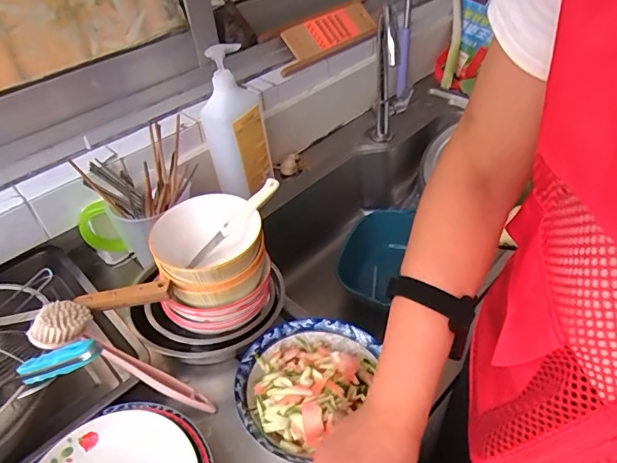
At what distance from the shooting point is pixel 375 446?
39.3 cm

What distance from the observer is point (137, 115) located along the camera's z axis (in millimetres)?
793

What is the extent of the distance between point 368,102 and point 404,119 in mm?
106

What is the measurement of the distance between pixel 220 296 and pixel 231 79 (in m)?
0.376

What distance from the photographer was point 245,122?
30.10 inches

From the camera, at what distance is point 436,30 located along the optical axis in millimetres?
1209

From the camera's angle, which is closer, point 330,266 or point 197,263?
point 197,263

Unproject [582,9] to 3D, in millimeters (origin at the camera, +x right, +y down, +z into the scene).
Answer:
(143, -116, 240)

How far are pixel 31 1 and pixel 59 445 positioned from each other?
563 millimetres

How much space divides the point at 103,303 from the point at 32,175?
28.0 cm

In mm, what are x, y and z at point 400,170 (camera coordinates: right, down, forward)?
(225, -149, 1122)

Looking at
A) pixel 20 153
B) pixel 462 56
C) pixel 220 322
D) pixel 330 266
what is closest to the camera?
pixel 220 322

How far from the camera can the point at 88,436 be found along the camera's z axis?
0.529 meters

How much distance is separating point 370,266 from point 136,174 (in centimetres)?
52.3

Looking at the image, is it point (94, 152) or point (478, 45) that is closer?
point (94, 152)

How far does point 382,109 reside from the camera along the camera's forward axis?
1.002m

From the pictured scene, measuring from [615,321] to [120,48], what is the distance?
76.7 cm

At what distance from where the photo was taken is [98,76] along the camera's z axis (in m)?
0.728

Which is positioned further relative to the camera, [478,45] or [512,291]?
[478,45]

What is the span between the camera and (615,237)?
26.7 cm

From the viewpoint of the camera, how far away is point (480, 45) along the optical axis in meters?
1.156

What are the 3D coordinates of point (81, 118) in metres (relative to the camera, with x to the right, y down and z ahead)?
(-0.367, -0.182, 0.733)

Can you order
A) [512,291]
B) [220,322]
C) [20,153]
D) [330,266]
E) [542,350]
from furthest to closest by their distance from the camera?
1. [330,266]
2. [20,153]
3. [220,322]
4. [512,291]
5. [542,350]
